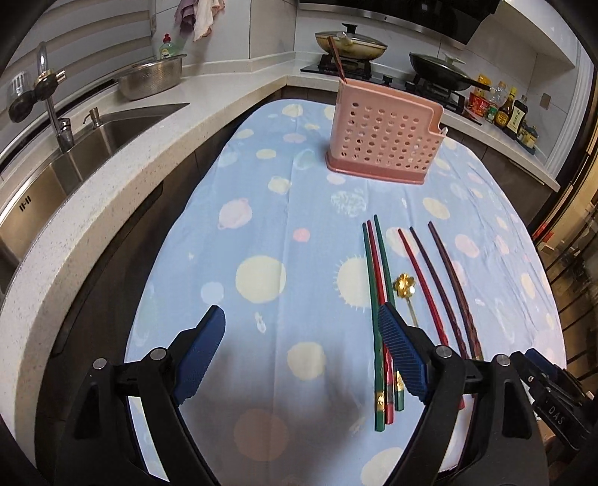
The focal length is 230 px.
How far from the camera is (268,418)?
0.146m

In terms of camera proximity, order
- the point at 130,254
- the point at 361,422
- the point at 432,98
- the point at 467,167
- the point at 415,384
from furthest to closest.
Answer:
the point at 432,98 > the point at 467,167 > the point at 130,254 > the point at 361,422 > the point at 415,384

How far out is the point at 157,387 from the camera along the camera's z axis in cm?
5.3

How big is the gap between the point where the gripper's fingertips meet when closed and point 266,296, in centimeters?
9.2

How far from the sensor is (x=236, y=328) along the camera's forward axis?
19.2cm

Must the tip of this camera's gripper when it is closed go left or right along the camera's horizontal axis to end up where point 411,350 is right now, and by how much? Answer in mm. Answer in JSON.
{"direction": "right", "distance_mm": 44}

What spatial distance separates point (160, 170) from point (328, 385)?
0.334 meters

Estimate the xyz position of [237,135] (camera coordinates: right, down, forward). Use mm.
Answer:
(-124, -213, 411)

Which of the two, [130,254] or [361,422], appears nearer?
[361,422]

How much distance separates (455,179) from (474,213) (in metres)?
0.102

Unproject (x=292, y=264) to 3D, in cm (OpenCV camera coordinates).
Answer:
(-0.8, 2.3, 24.0)

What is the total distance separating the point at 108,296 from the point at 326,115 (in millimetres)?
560

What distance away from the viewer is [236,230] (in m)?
0.261

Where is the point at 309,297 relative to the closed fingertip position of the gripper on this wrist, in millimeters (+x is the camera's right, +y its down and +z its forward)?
(9, 18, 89)

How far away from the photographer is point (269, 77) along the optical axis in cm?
58.2

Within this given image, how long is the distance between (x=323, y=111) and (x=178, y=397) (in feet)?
1.926

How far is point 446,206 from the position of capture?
0.334 metres

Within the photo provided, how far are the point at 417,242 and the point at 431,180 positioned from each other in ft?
0.617

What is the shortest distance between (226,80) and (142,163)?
1.644 feet

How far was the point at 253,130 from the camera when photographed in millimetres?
425

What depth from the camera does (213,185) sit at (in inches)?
12.06

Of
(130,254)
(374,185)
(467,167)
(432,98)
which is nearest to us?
(130,254)

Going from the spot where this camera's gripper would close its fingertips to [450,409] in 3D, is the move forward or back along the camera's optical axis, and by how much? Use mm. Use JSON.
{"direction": "back", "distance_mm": 88}

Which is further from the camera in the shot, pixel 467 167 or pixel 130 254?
pixel 467 167

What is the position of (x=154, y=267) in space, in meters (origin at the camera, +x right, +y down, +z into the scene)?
(-0.165, 0.029, 0.223)

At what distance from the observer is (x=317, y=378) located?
171 mm
